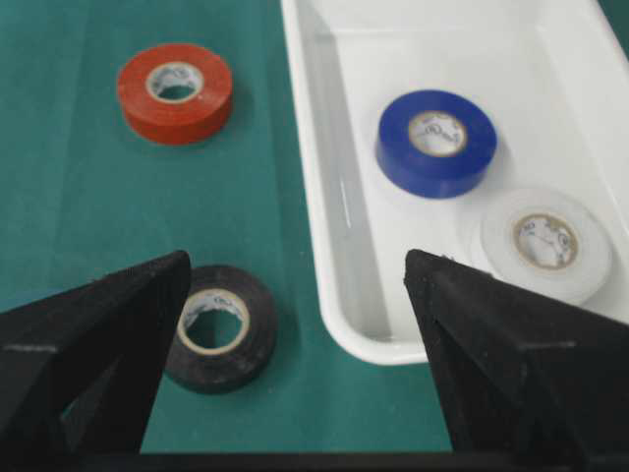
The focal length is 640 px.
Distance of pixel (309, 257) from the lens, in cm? 36.3 centimetres
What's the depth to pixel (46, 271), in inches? 13.7 inches
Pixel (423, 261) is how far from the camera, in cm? 13.9 centimetres
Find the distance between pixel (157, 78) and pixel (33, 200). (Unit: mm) 110 millimetres
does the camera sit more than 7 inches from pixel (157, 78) yes
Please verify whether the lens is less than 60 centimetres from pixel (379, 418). yes
